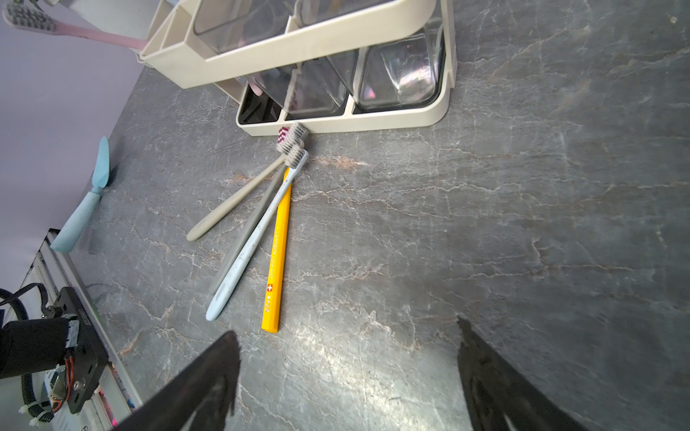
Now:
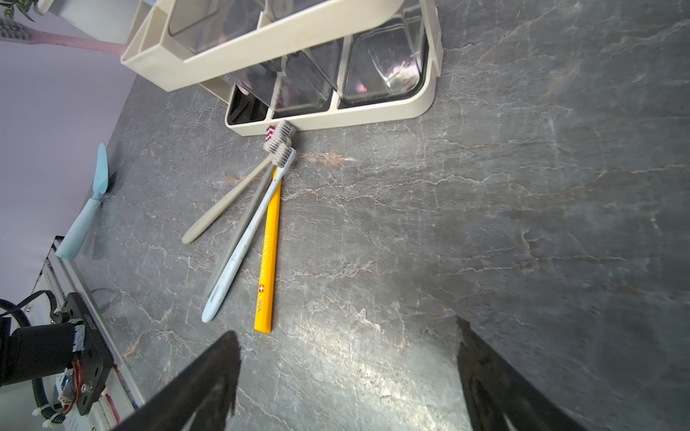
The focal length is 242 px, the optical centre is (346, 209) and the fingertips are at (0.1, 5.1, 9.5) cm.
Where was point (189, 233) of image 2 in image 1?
[194, 230]
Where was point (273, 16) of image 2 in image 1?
[301, 21]
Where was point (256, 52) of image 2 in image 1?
[280, 55]
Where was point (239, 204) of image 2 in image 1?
[247, 204]
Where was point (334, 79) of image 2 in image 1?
[350, 85]
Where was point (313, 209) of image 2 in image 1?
[324, 211]
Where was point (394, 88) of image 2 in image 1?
[408, 97]
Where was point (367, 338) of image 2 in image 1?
[377, 339]
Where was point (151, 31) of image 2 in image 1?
[174, 29]
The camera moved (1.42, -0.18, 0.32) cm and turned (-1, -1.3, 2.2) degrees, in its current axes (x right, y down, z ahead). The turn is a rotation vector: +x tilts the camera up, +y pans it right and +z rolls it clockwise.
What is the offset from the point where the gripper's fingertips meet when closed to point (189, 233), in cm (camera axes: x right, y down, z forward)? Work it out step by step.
Match in image 1: (194, 230)
Lens distortion: small
Corrected for the turn = (194, 230) rotated by (1, 1.3, -2.2) degrees = (203, 231)
Disparity in x = 203 - 189 = 14 px
Pixels from centre = 203 - 346 = -143 px
Depth = (focal length * move right - pixels from centre * move ahead) / disparity = (242 * 1.42 - (-143) * 0.32) / 14 = (343.64 - (-45.76)) / 14 = 389.4 / 14 = 27.8 cm
Right of the camera ≈ -18.0 cm
Down from the camera ≈ 2.6 cm
From the fingertips = (right, down, depth) - fingertips = (-18.0, 2.6, 27.8) - (0.1, 5.1, 9.5) = (-18.1, -2.5, 18.3) cm
Between the fingers? no
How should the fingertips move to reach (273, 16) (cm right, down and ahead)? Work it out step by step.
Match in image 1: (301, 21)
Lens distortion: small
Corrected for the turn = (301, 21) rotated by (1, 1.3, -2.2) degrees = (299, 17)
Disparity in x = 299 - 273 = 26 px
Pixels from centre = 299 - 346 = -47 px
Depth = (focal length * move right - pixels from centre * move ahead) / disparity = (242 * 1.42 - (-47) * 0.32) / 26 = (343.64 - (-15.04)) / 26 = 358.68 / 26 = 13.8 cm
Right of the camera ≈ -4.2 cm
Down from the camera ≈ -10.3 cm
From the fingertips = (right, down, depth) - fingertips = (-4.2, -10.3, 13.8) - (0.1, 5.1, 9.5) = (-4.3, -15.4, 4.3) cm
Between the fingers? no
